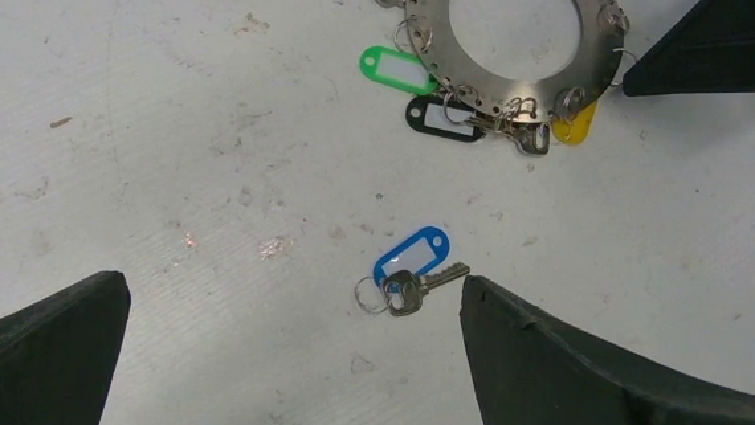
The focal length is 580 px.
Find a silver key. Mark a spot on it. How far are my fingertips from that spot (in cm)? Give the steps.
Where the fingertips would meet: at (292, 285), depth ~ 14.9 cm
Silver key: at (407, 286), depth ~ 31.7 cm
Forward = object depth - fingertip depth = 31.7 - 14.9 = 16.8 cm
Right of the fingertips ~ 5.8 cm
Down from the fingertips ~ 2.0 cm
Total distance = sqrt(forward**2 + right**2 + down**2) = sqrt(16.8**2 + 5.8**2 + 2.0**2) = 17.9 cm
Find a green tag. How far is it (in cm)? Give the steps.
Position in the image: (391, 68)
Opposite edges: (361, 58), (434, 81)
Size in pixels = sqrt((434 - 361)**2 + (81 - 58)**2) = 77 px
True size ~ 4.6 cm
Depth = focal length * true size / size in pixels = 580 * 4.6 / 77 = 34.6 cm
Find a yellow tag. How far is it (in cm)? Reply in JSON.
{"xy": [570, 133], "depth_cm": 34.6}
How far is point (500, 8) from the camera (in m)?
0.359
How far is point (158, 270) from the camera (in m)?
0.312
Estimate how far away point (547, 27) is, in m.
0.360
